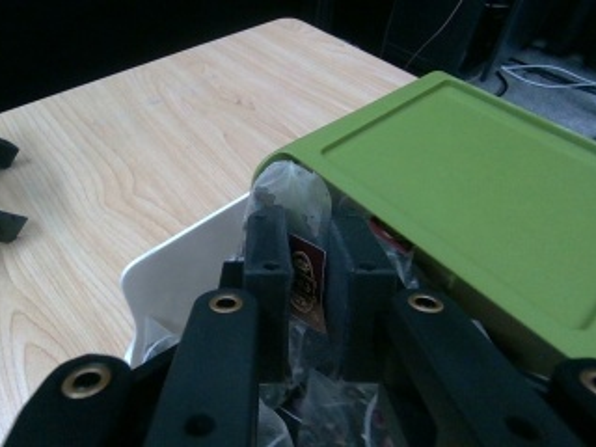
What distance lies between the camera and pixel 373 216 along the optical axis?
16.9 cm

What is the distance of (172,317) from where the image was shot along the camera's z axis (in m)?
0.186

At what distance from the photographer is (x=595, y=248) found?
0.161 meters

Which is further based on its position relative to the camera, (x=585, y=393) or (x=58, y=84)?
(x=58, y=84)

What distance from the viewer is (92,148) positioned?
374mm

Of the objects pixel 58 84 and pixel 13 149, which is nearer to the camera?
pixel 13 149

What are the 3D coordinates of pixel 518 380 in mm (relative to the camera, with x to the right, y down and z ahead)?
(29, 21, 56)

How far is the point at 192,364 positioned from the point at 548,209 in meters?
0.169

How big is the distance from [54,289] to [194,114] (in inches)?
9.05

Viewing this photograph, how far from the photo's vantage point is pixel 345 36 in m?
1.529

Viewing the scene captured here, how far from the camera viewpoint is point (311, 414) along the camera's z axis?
6.07 inches

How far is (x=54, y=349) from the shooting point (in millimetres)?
241

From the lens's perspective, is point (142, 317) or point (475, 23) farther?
point (475, 23)

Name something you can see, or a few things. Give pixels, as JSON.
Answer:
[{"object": "clear wrapped packet", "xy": [306, 274]}]

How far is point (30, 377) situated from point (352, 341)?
23.7 centimetres

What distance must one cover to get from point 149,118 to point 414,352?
410 millimetres

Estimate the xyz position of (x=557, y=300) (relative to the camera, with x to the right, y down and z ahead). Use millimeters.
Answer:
(86, 26, 142)

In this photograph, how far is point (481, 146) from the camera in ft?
0.664
